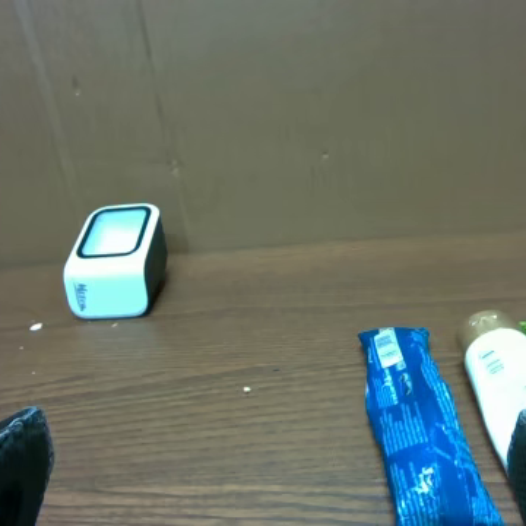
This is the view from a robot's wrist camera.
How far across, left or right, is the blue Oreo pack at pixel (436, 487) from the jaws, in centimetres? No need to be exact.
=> 8 right
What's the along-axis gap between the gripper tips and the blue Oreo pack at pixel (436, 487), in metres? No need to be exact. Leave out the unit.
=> 0.11
